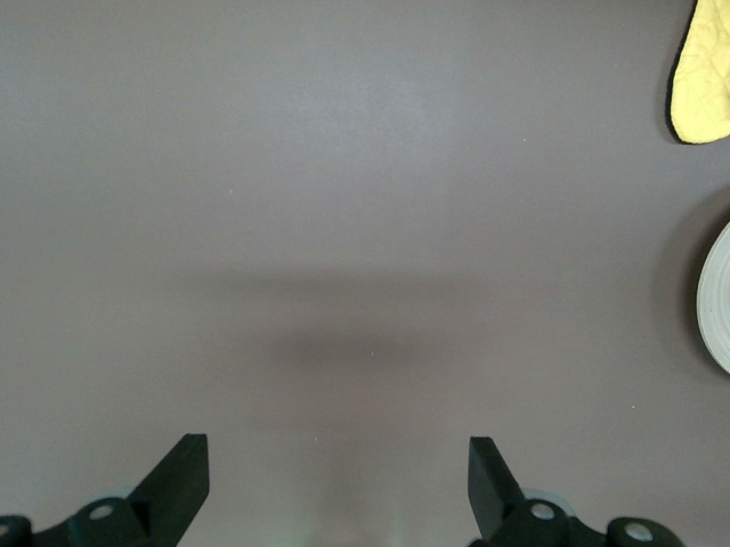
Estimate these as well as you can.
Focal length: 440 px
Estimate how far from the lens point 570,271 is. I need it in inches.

23.1 inches.

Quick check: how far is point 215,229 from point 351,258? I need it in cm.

17.8 centimetres.

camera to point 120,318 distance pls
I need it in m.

0.584 metres.

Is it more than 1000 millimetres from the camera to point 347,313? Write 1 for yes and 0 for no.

0

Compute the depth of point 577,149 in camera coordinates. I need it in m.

0.553 metres.

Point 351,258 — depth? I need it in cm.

57.2 centimetres.

